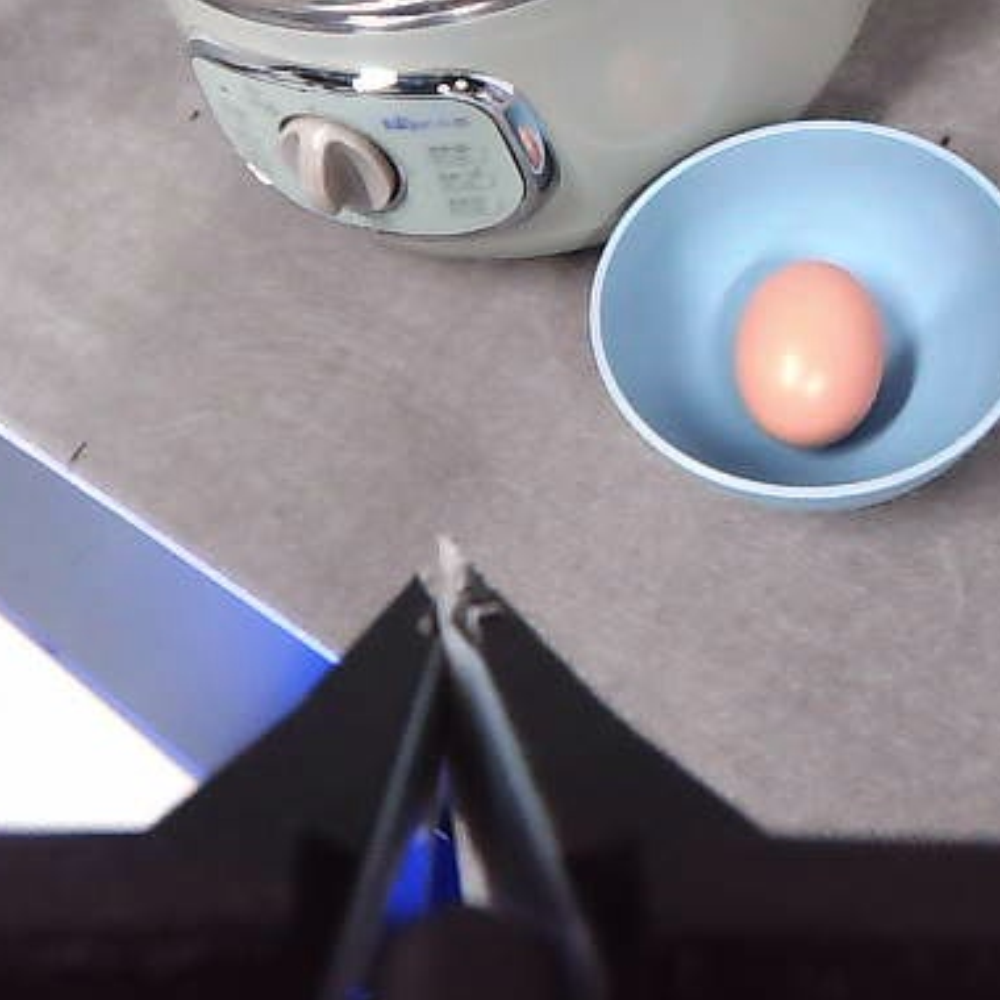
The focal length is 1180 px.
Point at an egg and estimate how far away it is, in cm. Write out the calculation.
Location: (811, 335)
Endpoints: (809, 261), (809, 446)
Apparent size = 446 − 261 = 185 px
Physical size ≈ 5.6 cm
Distance from the camera = focal length × physical size / apparent size = 1180 × 5.6 / 185 = 35.7 cm
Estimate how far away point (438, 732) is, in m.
0.114
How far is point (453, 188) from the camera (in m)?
0.355
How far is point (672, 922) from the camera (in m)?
0.054
